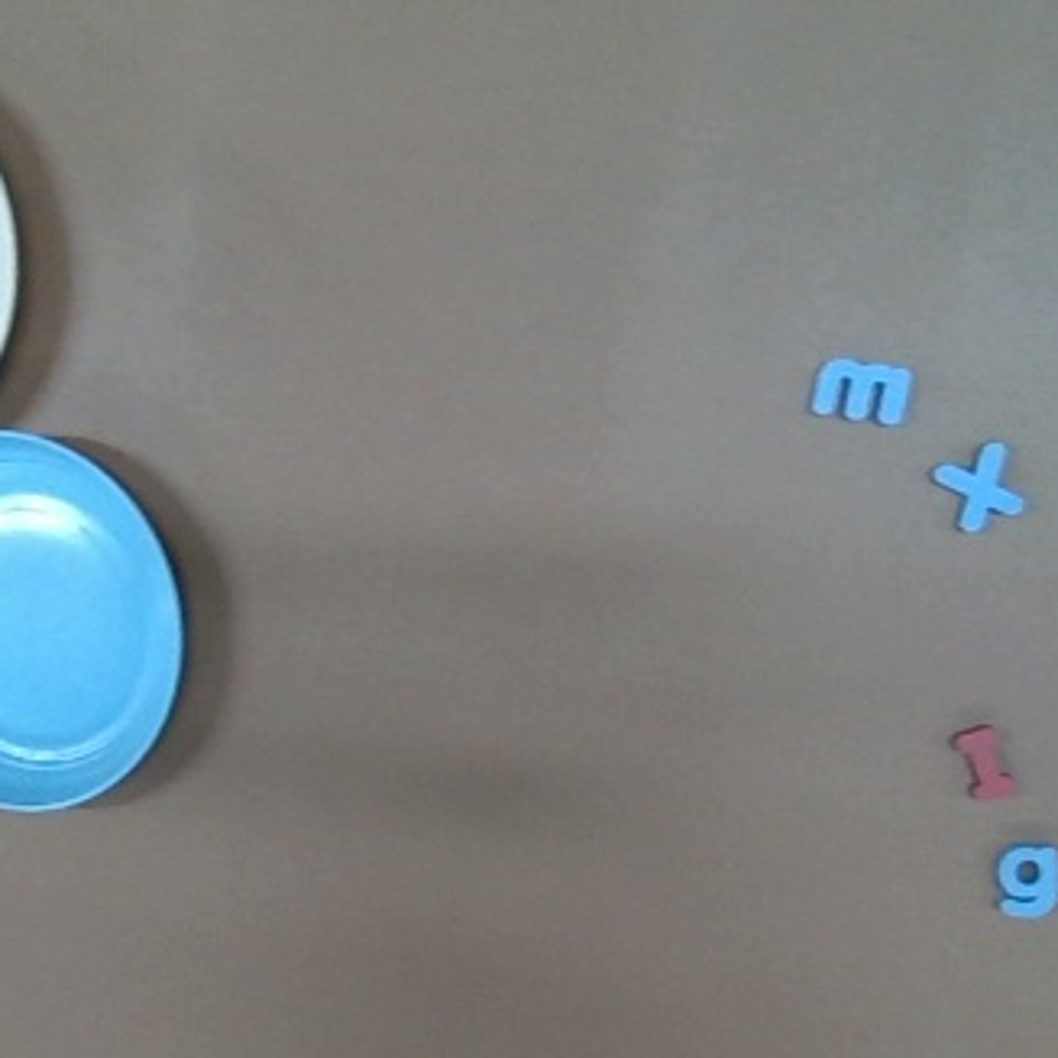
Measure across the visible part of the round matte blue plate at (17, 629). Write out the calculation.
Physical size ≈ 19.8 cm
Edge pixels: (14, 431), (14, 807)
Size in pixels = 807 - 431 = 376 px
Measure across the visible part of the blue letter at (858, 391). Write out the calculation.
Physical size ≈ 3.7 cm
Edge pixels: (817, 386), (907, 397)
Size in pixels = √((907 - 817)² + (397 - 386)²) = 91 px
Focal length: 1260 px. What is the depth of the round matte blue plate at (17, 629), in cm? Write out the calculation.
Depth = focal length × physical size / size in pixels = 1260 × 19.8 / 376 = 66.4 cm
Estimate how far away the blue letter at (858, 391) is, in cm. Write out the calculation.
Depth = focal length × physical size / size in pixels = 1260 × 3.7 / 91 = 51.2 cm
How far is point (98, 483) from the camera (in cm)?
61.9
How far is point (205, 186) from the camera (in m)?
0.595
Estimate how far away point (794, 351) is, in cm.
53.5
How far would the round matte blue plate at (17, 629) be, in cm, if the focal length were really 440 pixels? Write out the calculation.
Depth = focal length × physical size / size in pixels = 440 × 19.8 / 376 = 23.2 cm
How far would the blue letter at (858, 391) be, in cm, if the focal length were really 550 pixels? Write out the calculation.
Depth = focal length × physical size / size in pixels = 550 × 3.7 / 91 = 22.4 cm
